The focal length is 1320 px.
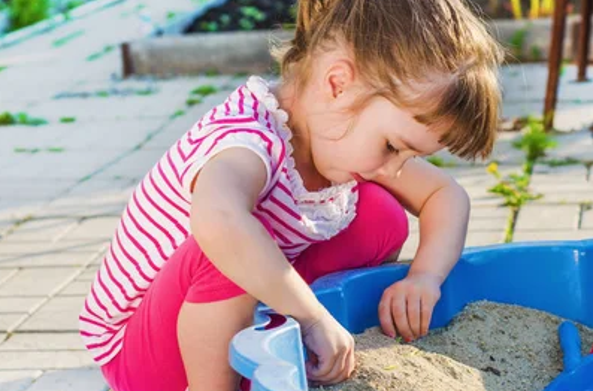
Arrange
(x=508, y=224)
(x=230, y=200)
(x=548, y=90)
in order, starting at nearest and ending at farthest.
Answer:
(x=230, y=200)
(x=508, y=224)
(x=548, y=90)

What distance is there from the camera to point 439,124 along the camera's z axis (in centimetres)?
207

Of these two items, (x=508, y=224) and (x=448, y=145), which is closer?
(x=448, y=145)

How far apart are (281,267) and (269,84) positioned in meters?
0.43

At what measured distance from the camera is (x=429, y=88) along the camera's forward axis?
2.06 meters

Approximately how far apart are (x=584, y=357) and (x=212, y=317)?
26.3 inches

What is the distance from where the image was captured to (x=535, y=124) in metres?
4.49

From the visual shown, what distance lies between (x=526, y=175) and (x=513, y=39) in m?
1.93

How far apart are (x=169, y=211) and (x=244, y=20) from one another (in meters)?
4.78

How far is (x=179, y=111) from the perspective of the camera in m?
5.28

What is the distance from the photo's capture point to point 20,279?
337 cm

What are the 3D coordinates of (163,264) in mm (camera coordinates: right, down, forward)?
(-228, 119, 2257)

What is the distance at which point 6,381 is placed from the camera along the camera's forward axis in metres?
2.69

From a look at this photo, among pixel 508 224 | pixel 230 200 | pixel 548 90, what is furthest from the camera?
pixel 548 90

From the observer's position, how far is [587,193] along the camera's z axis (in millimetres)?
3776

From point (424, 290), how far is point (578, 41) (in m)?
3.45

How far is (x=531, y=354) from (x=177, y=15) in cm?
529

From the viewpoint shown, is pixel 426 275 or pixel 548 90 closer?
pixel 426 275

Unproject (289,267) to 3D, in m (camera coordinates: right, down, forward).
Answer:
(-0.01, 0.11, 2.03)

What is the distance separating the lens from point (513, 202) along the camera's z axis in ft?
12.2

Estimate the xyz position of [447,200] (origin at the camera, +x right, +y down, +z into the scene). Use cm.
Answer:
(28, 1, 243)

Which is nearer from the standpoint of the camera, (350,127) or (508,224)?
(350,127)

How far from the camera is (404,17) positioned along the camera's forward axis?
208cm
